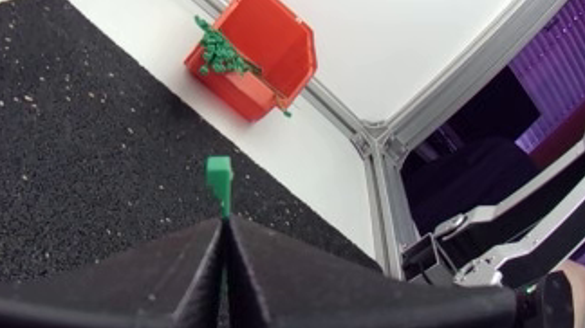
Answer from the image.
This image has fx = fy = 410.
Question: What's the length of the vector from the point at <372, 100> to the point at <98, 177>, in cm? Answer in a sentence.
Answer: The point at <372, 100> and the point at <98, 177> are 67.0 cm apart.

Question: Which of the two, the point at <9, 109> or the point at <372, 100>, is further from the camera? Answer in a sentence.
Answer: When the point at <9, 109> and the point at <372, 100> are compared by camera distance, the farther is the point at <372, 100>.

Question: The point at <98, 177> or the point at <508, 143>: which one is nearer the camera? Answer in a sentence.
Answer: When the point at <98, 177> and the point at <508, 143> are compared by distance to the camera, the closer is the point at <98, 177>.

